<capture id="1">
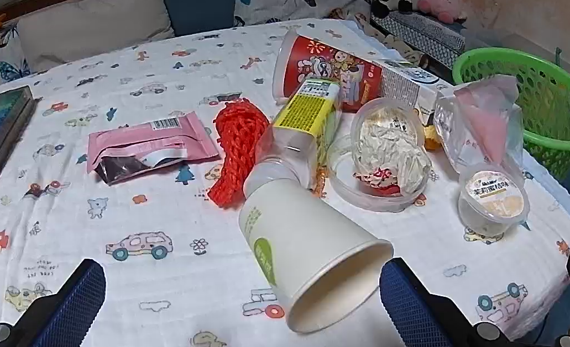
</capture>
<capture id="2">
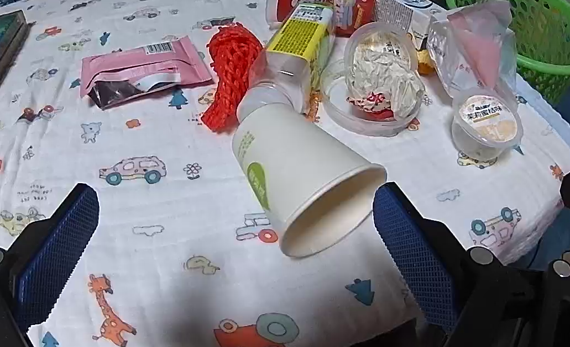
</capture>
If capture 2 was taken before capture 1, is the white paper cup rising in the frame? no
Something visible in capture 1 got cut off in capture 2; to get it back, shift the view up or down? up
